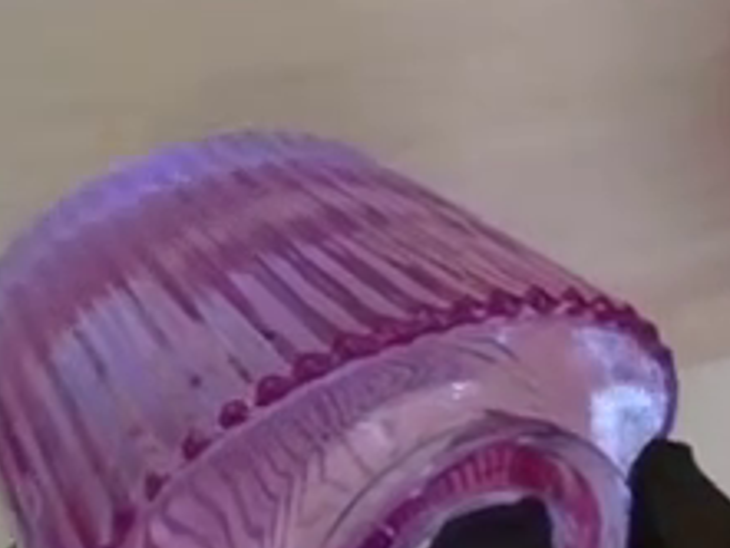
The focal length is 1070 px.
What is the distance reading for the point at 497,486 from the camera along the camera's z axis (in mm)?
99

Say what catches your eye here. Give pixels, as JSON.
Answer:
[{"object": "ribbed pink vase", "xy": [275, 411]}]

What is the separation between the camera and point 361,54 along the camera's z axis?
0.546 feet

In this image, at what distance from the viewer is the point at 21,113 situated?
16.8 centimetres

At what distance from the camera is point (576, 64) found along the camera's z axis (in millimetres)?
166

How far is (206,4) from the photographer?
16.6cm

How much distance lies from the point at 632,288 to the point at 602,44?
3.8 centimetres

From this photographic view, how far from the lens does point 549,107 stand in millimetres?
166

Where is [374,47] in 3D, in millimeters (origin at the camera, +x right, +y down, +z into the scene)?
(2, -34, 166)

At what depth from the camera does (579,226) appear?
16.8 cm

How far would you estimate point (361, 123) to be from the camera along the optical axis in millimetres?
167

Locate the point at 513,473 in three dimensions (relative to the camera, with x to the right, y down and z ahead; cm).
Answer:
(1.4, 1.9, 9.8)
